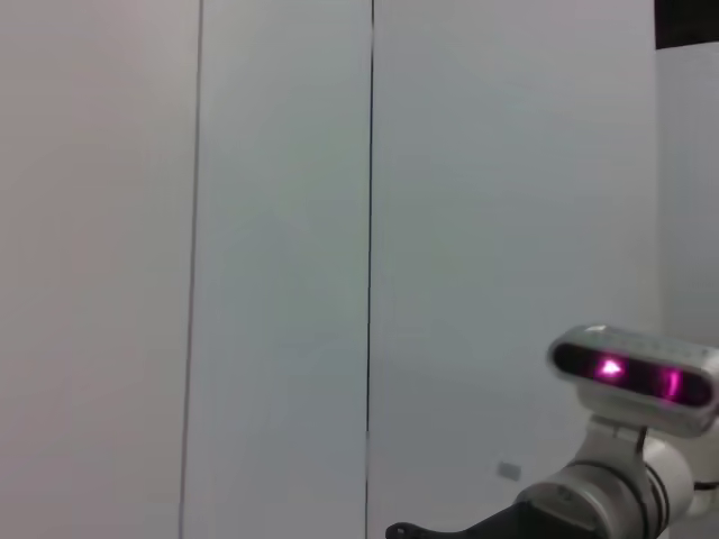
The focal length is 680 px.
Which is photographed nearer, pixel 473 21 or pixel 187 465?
pixel 187 465

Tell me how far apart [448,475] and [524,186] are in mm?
409

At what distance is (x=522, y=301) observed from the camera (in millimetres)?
940

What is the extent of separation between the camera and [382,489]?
0.936m

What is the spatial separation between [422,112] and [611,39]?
0.275 metres

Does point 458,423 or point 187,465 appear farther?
point 458,423

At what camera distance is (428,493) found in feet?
3.057

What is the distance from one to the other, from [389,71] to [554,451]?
0.576 metres

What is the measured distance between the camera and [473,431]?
3.059ft

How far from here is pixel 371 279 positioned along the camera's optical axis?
0.964 m

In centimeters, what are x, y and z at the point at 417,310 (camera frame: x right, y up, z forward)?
(9.1, -5.3, 95.3)

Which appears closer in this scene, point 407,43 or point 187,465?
point 187,465

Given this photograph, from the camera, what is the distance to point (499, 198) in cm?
95.5

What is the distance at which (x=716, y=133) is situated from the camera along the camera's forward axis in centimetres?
119.0

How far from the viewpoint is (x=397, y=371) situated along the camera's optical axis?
948 millimetres

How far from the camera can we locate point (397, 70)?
98.7 cm

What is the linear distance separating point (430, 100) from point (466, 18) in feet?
0.422

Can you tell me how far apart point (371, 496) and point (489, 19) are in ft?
2.259

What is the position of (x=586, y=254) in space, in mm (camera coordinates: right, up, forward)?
(320, 25, 937)

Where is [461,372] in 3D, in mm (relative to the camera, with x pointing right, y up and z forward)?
(150, -137, 941)

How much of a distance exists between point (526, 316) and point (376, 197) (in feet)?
0.869
